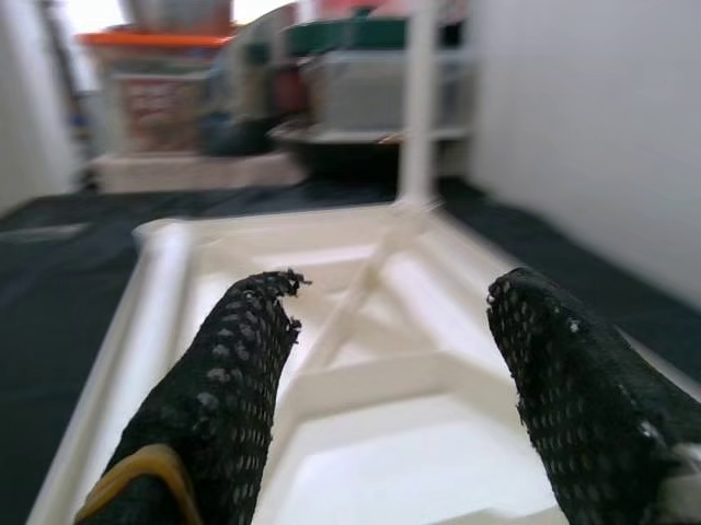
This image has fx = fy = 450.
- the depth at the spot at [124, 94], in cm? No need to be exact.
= 97
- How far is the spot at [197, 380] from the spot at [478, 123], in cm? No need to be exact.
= 81
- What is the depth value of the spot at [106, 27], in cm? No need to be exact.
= 95
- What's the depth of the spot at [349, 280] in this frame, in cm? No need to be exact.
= 39
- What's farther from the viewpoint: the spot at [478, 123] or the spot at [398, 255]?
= spot at [478, 123]
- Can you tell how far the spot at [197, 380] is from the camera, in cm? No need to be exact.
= 6
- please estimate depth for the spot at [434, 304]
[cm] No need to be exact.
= 35
